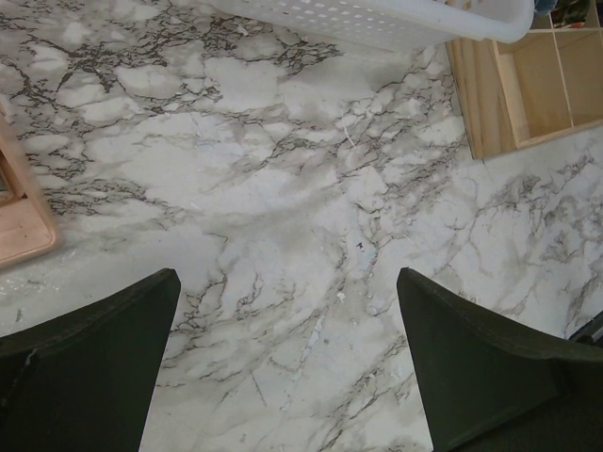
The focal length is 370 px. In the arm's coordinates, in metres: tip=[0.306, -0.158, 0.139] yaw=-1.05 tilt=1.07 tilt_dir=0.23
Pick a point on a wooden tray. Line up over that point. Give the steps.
Wooden tray: pixel (530, 91)
Where the gripper would land: (210, 276)
Gap right in the image ≈ 0.364 m
Gap up in the image ≈ 0.217 m
Image right, in the arm's axes = (cos(yaw), sin(yaw)) = (cos(-1.05), sin(-1.05)) = (0.498, -0.867)
Image up, in the arm's axes = (-sin(yaw), cos(yaw)) = (0.867, 0.498)
Move = gap right * image right + gap up * image up = 0.364 * (0.498, -0.867) + 0.217 * (0.867, 0.498) = (0.369, -0.208) m
Target = tip + move = (0.306, -0.158) + (0.369, -0.208) = (0.675, -0.366) m
Distance to move = sqrt(0.369^2 + (-0.208)^2) = 0.424 m
Lined up already (within 0.02 m)? 0.424 >= 0.02, so no
